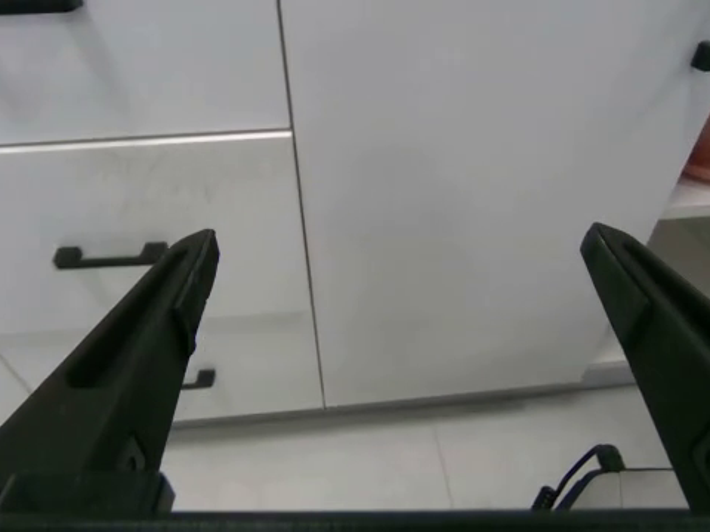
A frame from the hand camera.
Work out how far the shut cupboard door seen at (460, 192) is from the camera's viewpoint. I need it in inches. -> 18.6 inches
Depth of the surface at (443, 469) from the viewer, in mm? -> 723 millimeters
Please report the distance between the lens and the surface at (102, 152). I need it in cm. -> 41.6 centimeters
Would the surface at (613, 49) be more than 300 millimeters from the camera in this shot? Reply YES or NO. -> YES
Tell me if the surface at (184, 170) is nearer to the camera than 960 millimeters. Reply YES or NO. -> YES
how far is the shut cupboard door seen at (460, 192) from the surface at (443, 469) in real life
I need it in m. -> 0.454 meters
